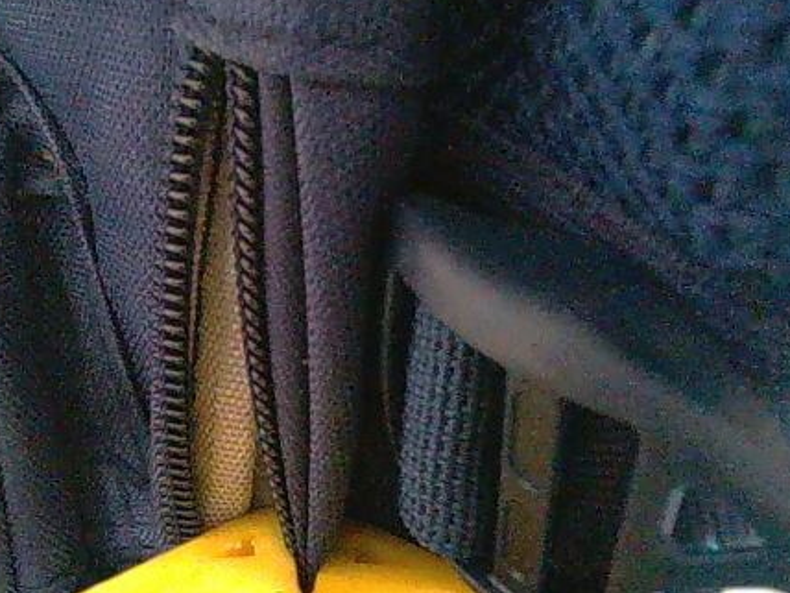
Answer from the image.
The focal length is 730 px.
Q: Which of the open zip teeth at pixel column 181, row 289 or the buckle strap at pixel column 576, row 473 would a right-to-left scan of the image pass over second?
A: the open zip teeth
Q: Pushing the buckle strap at pixel column 576, row 473 from its left side in the image, would it travel toward the edge or the middle of the photo?
A: the edge
Q: If a hook dragged the open zip teeth at pixel column 181, row 289 horizontally until it reached the nearer side edge of the picture, would it move left or right?
A: left
Q: If each object's y is its pixel distance from the top edge of the image, which is farther from zero, the open zip teeth at pixel column 181, row 289 or the buckle strap at pixel column 576, row 473?
A: the buckle strap
